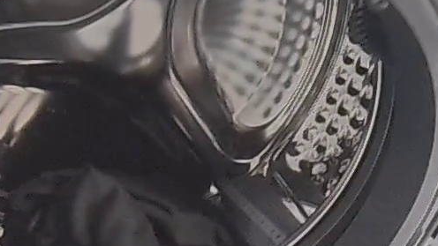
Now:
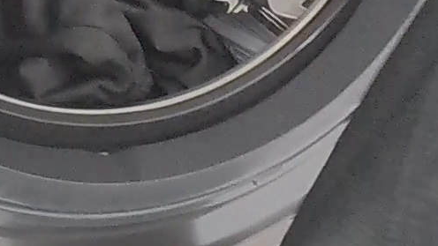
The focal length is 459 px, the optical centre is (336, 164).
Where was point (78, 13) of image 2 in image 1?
[113, 235]
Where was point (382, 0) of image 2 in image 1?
[359, 236]
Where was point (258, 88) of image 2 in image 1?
out of view
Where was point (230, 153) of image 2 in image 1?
out of view
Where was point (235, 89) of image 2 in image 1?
out of view
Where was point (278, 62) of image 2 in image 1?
out of view
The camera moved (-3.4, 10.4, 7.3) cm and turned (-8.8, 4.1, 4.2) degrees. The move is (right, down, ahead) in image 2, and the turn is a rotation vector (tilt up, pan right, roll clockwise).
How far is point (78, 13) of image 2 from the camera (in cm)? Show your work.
In image 1: (113, 235)
Lens distortion: too large to triangulate
Estimated depth ≈ 25.1 cm
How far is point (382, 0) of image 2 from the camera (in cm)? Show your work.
In image 1: (359, 236)
Lens distortion: too large to triangulate
Estimated depth ≈ 27.7 cm
